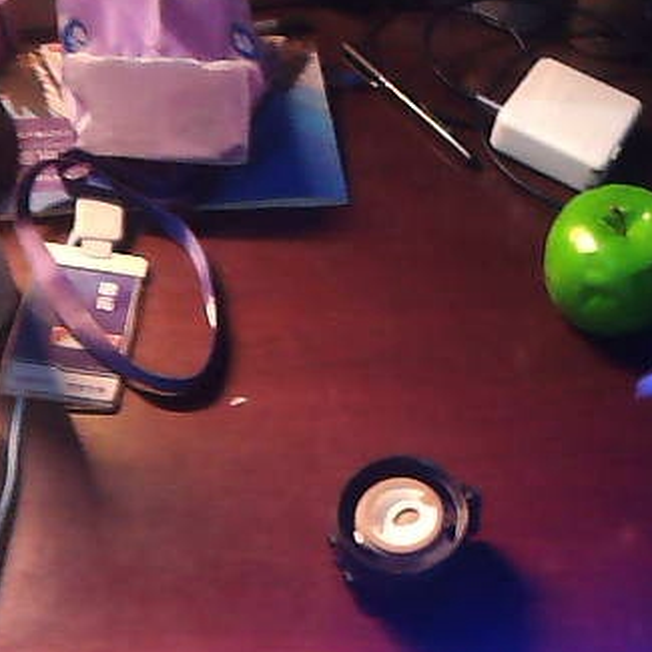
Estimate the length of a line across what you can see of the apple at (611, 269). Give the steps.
Physical size ≈ 8.3 cm
Edges: (591, 332), (639, 188)
Size in pixels = √((639 − 591)² + (332 − 188)²) = 152 px
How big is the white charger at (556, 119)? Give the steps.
Physical size ≈ 8.0 cm
Edges: (510, 96), (618, 150)
Size in pixels = √((618 − 510)² + (150 − 96)²) = 121 px
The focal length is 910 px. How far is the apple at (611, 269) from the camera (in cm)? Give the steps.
Depth = focal length × physical size / size in pixels = 910 × 8.3 / 152 = 49.7 cm
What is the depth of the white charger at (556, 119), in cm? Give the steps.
Depth = focal length × physical size / size in pixels = 910 × 8.0 / 121 = 60.2 cm
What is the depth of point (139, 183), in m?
0.55
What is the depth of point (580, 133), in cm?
59.5
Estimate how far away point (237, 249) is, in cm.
54.9
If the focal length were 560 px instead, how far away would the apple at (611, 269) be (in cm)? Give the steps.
Depth = focal length × physical size / size in pixels = 560 × 8.3 / 152 = 30.6 cm
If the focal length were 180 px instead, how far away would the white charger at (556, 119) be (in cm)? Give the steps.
Depth = focal length × physical size / size in pixels = 180 × 8.0 / 121 = 11.9 cm
